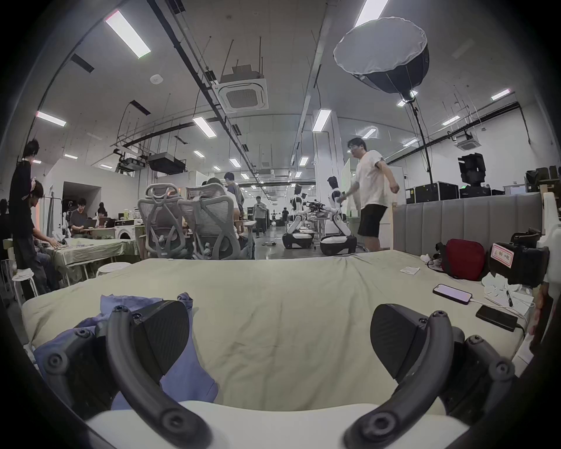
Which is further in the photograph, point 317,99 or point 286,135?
point 286,135

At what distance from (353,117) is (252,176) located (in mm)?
5429

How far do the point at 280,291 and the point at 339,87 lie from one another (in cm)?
590.4

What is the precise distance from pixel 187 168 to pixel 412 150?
33.995ft

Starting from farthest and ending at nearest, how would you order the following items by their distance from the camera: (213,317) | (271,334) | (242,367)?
(213,317)
(271,334)
(242,367)

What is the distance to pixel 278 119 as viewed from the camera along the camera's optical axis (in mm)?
5641

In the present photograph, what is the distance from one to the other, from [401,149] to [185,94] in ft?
28.672

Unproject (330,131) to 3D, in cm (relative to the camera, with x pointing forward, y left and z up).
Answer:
(563.0, -189.4, 363.3)

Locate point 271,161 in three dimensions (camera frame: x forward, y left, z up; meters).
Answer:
(7.901, 0.475, 3.168)

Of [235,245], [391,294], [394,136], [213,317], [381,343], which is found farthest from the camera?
[394,136]

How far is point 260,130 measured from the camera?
6.322 metres

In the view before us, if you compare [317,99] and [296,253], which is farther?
[317,99]

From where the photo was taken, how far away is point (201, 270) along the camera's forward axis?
2.802 feet

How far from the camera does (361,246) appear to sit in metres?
3.347

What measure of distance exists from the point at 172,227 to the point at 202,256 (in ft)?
1.750

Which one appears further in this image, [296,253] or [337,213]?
[296,253]

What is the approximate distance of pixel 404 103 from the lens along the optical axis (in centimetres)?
384.8

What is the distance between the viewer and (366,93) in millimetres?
3903

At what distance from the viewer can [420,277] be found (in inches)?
21.64

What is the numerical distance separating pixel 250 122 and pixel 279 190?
129.67 inches

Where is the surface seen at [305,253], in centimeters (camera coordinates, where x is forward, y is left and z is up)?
(336.8, -49.5, -57.4)

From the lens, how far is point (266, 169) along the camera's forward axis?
7864mm

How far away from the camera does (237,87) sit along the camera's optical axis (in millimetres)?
2351
